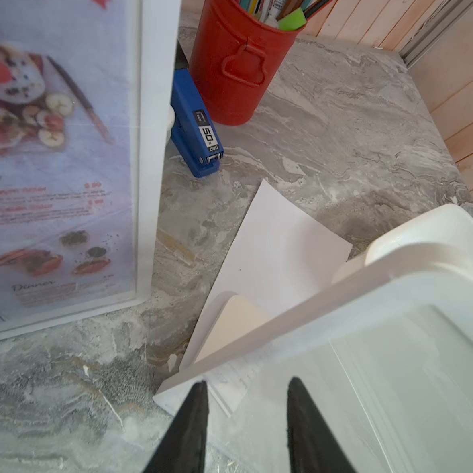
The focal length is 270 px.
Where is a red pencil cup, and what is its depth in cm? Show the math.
Pixel: (239, 50)
Endpoints: (194, 42), (269, 82)
Apparent size = sqrt((269 - 194)^2 + (82 - 42)^2) = 85 px
Real size: about 8.0 cm
Depth = focal length * real size / apparent size = 270 * 8.0 / 85 = 25.4 cm
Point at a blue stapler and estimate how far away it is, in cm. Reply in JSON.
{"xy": [194, 134], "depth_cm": 25.4}
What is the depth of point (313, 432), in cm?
6.9
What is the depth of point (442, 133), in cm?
59.9
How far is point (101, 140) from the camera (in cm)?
9.8
